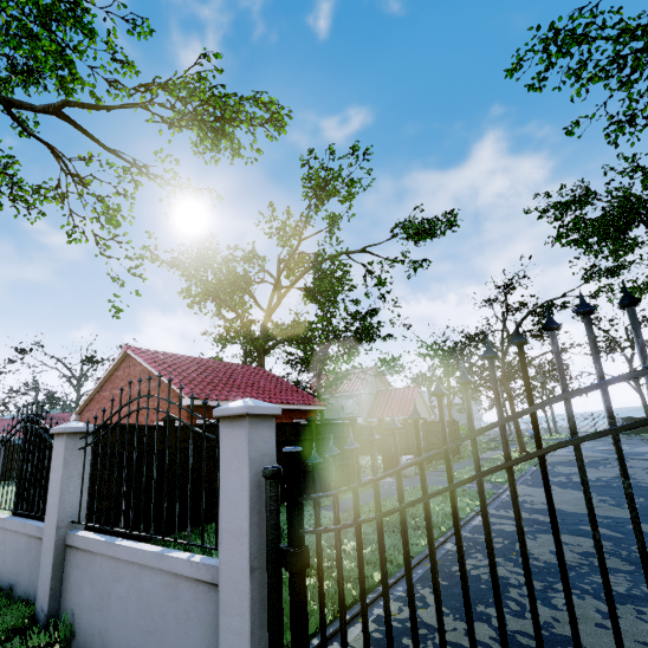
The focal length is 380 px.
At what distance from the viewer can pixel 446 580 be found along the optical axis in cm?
561

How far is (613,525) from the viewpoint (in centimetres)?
814

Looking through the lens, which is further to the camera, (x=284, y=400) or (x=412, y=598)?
(x=284, y=400)

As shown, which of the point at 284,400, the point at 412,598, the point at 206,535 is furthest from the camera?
the point at 284,400

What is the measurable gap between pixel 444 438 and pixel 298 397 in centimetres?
2144

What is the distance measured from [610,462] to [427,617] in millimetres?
20752

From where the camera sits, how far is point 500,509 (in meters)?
10.3

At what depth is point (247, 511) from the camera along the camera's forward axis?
2.92 m

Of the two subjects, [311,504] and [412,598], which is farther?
[311,504]

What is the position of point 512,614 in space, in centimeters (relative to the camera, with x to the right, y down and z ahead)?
(225, 350, 449)

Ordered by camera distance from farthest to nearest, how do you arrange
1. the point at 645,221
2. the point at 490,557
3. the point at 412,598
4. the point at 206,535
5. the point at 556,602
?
the point at 645,221 > the point at 206,535 > the point at 556,602 > the point at 412,598 > the point at 490,557

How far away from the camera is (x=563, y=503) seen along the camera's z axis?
10.6 m

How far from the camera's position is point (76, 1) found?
17.9 meters

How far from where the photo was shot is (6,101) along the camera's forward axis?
594 inches

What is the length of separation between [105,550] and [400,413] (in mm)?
37821

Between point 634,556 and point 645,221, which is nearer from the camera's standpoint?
point 634,556

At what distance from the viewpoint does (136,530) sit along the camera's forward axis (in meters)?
7.47

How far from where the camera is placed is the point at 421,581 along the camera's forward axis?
5.63 m

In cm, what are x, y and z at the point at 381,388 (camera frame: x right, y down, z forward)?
(692, 808, 4643)

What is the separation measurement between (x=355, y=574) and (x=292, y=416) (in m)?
16.8

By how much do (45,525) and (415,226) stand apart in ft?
109

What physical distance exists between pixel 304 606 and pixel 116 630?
2550 millimetres

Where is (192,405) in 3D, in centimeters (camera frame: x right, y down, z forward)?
(-136, 84, 380)
